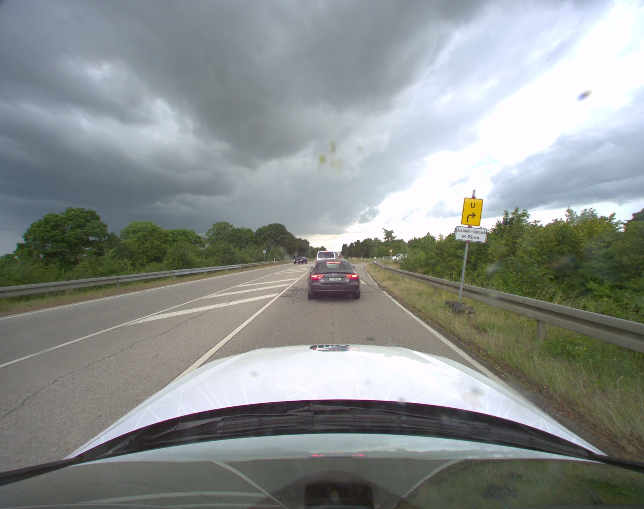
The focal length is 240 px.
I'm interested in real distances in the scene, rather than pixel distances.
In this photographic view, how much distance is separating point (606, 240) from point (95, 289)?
1019 inches

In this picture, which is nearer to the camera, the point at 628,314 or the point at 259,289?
the point at 628,314

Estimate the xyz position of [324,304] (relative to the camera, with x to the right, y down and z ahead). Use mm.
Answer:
(-67, 1585, 7575)

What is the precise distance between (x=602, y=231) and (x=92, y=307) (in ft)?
74.4

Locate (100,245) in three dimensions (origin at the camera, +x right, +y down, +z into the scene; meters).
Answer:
(-30.13, -0.96, 32.19)

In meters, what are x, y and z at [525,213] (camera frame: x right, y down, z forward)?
(15.90, -3.14, 19.28)

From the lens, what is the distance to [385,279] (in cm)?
1223

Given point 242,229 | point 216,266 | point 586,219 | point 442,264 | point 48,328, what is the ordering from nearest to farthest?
1. point 48,328
2. point 586,219
3. point 216,266
4. point 442,264
5. point 242,229

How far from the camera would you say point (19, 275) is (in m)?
9.89

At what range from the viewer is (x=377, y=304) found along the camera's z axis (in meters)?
7.45

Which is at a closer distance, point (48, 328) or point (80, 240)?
point (48, 328)

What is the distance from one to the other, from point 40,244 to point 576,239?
4960cm

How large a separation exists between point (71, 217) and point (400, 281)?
1616 inches

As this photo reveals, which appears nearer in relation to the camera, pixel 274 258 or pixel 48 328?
pixel 48 328

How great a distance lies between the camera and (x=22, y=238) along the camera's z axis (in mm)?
28977

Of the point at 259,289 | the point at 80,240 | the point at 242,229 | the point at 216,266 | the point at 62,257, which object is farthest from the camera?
the point at 242,229

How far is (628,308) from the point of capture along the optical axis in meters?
3.49

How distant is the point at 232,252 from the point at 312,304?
25.3 metres

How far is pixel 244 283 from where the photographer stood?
1382cm

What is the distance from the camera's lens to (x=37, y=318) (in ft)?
20.6

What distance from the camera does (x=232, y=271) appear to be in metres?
24.3

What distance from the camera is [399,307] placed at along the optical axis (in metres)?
6.89

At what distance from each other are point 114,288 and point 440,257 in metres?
30.3
